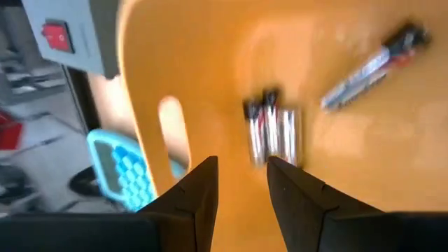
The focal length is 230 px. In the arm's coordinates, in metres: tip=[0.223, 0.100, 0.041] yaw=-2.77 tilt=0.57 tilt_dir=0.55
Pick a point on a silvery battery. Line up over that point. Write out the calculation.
Silvery battery: at (254, 116)
Where the gripper would land: (282, 130)
Offset right in the image ~ -0.019 m
Offset up in the image ~ 0.007 m
Image right, in the arm's axes = (cos(yaw), sin(yaw)) = (cos(-2.77), sin(-2.77)) = (-0.932, -0.363)
Image up, in the arm's axes = (-sin(yaw), cos(yaw)) = (0.363, -0.932)
Move = offset right * image right + offset up * image up = -0.019 * (-0.932, -0.363) + 0.007 * (0.363, -0.932) = (0.020, 0.000) m
Target = tip + move = (0.223, 0.100) + (0.020, 0.000) = (0.243, 0.100) m
Length of the move = sqrt(0.020**2 + 0.000**2) = 0.02000 m
Already lined up (within 0.02 m)? 0.02000 >= 0.02, so no
